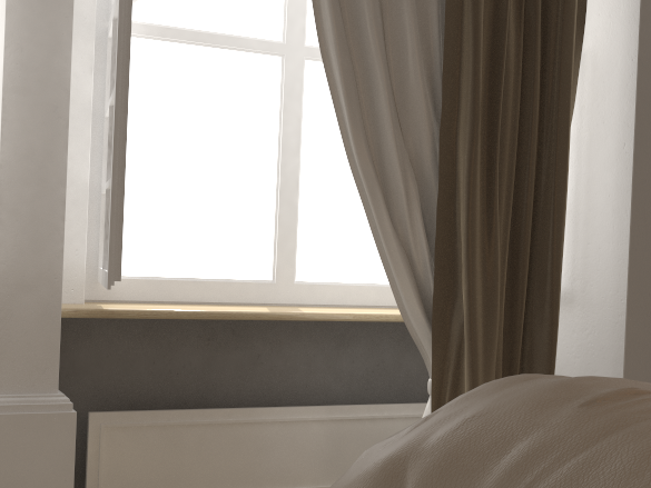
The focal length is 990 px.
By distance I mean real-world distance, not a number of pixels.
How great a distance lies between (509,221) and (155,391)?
1.38 meters

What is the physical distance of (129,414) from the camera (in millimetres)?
3364

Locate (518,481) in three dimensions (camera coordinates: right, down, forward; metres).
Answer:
(0.15, 0.19, 0.77)

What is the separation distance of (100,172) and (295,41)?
0.93 metres

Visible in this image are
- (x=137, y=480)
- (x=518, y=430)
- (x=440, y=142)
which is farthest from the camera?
(x=137, y=480)

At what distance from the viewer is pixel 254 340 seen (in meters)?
3.68

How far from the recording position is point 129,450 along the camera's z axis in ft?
11.0

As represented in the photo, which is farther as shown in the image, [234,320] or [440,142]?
[234,320]

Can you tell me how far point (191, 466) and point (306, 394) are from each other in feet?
1.80

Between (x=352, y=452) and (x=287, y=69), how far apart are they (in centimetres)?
150

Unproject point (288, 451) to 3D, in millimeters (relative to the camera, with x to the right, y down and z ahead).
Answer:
(-136, 767, 3620)

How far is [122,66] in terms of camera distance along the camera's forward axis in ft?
9.49

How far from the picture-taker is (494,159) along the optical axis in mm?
3139

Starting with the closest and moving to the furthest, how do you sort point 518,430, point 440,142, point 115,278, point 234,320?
point 518,430 < point 115,278 < point 440,142 < point 234,320

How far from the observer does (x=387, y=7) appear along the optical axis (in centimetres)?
313

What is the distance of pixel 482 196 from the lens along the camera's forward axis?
3.14 m

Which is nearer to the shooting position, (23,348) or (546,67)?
(23,348)

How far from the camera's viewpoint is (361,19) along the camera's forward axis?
3.05 meters

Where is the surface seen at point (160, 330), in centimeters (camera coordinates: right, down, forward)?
(-59, 31, 352)

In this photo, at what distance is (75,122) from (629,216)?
1.90 m

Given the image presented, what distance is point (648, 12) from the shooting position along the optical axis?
3307 millimetres

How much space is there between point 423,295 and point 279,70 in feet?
3.89

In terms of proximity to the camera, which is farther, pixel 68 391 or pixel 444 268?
pixel 68 391
